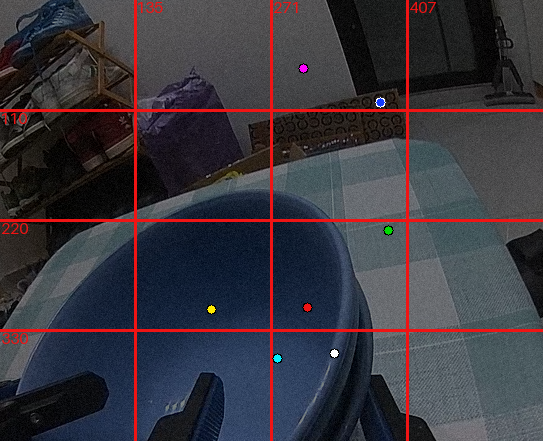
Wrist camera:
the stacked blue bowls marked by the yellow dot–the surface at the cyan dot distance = 5.1 centimetres.
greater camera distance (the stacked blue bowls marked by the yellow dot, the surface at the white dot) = The stacked blue bowls marked by the yellow dot.
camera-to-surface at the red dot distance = 16.9 centimetres.
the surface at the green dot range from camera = 33.8 centimetres.
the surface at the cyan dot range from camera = 17.6 centimetres.
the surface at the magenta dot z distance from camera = 110.8 centimetres.
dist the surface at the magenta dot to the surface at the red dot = 107.7 centimetres.
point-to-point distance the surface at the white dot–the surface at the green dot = 26.6 centimetres.
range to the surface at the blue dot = 109.6 centimetres.
